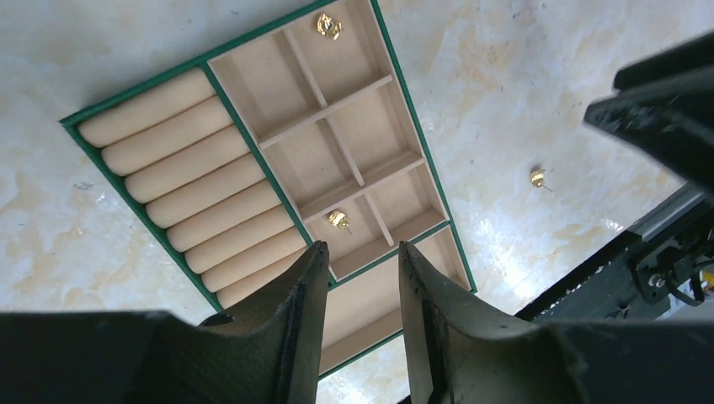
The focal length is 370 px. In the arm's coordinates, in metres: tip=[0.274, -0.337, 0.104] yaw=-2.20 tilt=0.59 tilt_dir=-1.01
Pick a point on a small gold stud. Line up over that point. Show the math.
Small gold stud: at (338, 219)
Spot straight below the gripper: (333, 196)
Error right in the image ≈ 0.005 m
Error up in the image ≈ -0.019 m
Image right, in the arm's axes = (cos(yaw), sin(yaw)) = (cos(-2.20), sin(-2.20)) = (-0.589, -0.808)
Image up, in the arm's axes = (-sin(yaw), cos(yaw)) = (0.808, -0.589)
Move = error right × image right + error up × image up = 0.005 × (-0.589, -0.808) + (-0.019) × (0.808, -0.589) = (-0.018, 0.007) m
Goal = tip + move = (0.274, -0.337) + (-0.018, 0.007) = (0.256, -0.330) m
Distance to move = √((-0.018)² + 0.007²) = 0.019 m
Lined up before moving (within 0.02 m)? 0.019 < 0.02, so yes
